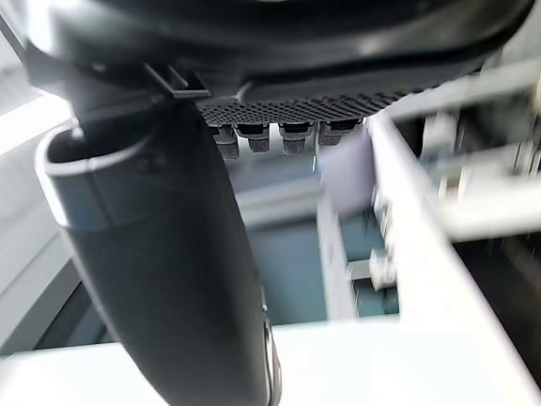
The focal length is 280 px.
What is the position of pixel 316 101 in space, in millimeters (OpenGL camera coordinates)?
(11, 24, -70)

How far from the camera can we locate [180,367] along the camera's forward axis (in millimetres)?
66

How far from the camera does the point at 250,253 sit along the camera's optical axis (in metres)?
0.081

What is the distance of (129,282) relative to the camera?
5.4 centimetres

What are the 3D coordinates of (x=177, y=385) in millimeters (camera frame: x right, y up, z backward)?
(-23, -45, -69)

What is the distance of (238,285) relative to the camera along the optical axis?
0.067 metres

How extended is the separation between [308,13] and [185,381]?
0.081 metres

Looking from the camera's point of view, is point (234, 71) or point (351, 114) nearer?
point (234, 71)

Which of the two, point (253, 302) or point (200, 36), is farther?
point (253, 302)

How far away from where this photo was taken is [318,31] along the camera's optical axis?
4.5 centimetres

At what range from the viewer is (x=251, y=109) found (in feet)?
0.248

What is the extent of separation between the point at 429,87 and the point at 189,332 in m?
0.075

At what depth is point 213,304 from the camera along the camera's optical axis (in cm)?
6.2

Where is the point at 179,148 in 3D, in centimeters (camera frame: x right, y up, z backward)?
(-1.7, 1.0, -5.4)

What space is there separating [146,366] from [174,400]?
0.016 metres

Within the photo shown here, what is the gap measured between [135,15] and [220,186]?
33mm

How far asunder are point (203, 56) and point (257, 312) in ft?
0.202

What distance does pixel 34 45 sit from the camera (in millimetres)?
46

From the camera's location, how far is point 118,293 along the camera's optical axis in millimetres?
55

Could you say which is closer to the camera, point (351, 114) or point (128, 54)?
point (128, 54)
